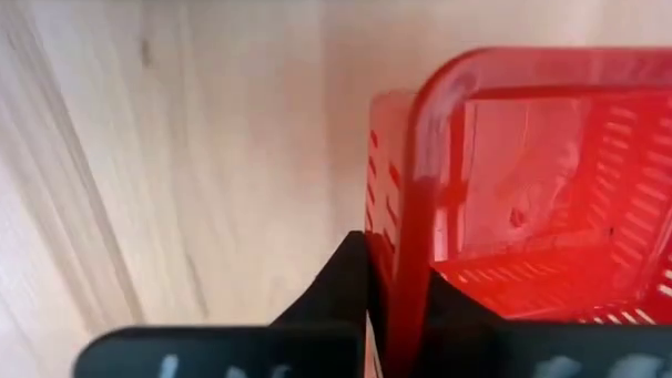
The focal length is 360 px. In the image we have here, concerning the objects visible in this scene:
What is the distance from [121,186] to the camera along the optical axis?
0.445ft

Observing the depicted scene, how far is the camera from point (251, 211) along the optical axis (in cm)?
15.8

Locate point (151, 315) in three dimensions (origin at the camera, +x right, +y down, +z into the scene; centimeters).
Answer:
(-8.4, 5.7, 16.2)

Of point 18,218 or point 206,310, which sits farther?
point 206,310

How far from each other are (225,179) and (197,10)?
0.063m

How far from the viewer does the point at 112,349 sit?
3.4 cm

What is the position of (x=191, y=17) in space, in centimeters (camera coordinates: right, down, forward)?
(-5.0, -5.9, 12.2)

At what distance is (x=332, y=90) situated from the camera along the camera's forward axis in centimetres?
14.9

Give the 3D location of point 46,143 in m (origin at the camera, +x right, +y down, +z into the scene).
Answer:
(-0.100, -0.016, 0.122)

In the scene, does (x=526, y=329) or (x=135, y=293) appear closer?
(x=526, y=329)

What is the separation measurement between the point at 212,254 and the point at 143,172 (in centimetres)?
4.7

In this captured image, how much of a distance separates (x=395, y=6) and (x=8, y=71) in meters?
0.136

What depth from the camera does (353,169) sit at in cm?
16.8

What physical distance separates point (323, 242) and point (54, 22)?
0.132m

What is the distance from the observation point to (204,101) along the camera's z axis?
0.439ft

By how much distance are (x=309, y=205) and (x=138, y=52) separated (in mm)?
90

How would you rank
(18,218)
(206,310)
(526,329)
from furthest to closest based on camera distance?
1. (206,310)
2. (18,218)
3. (526,329)

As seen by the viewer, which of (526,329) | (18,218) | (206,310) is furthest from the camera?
(206,310)

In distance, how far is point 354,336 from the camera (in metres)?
0.035

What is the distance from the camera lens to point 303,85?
0.144 meters

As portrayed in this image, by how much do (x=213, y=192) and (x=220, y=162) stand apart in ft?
0.044

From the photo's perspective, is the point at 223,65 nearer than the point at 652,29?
Yes

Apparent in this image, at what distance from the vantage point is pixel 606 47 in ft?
0.614
